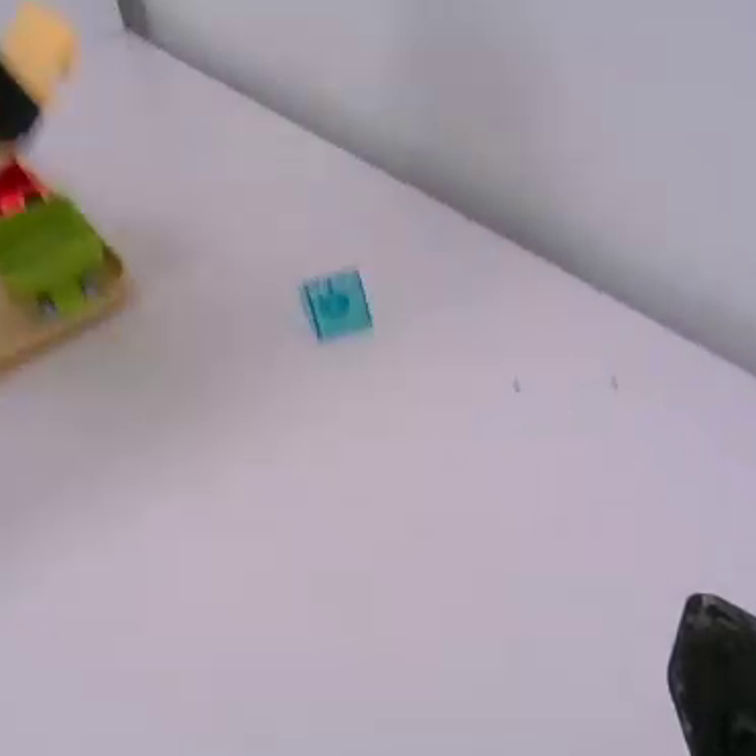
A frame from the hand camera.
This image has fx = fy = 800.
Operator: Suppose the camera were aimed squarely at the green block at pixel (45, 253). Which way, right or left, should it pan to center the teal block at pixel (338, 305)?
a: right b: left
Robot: a
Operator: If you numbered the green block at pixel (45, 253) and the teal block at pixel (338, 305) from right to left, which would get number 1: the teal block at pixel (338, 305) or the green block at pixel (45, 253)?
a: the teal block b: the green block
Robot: a
